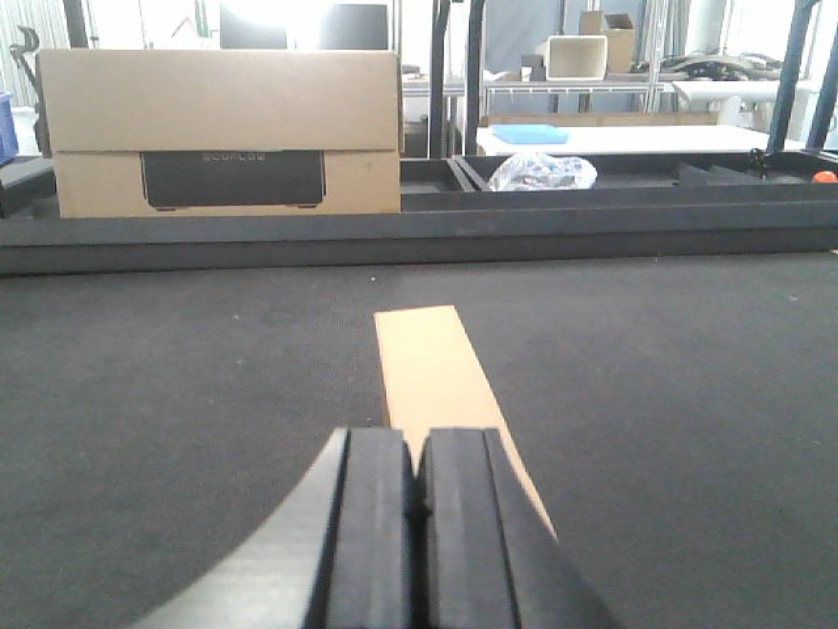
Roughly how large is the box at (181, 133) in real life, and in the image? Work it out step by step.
Real size ≈ 46.6 cm
Edge pixels: (50, 133), (400, 133)
Apparent size = 400 − 50 = 350 px
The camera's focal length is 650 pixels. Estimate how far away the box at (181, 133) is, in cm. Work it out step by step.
Depth = focal length × real size / apparent size = 650 × 46.6 / 350 = 86.5 cm
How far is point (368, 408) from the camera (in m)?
0.584
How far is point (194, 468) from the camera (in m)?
0.504
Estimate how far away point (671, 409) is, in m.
0.582
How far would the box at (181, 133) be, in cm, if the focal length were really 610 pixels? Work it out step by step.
Depth = focal length × real size / apparent size = 610 × 46.6 / 350 = 81.2 cm
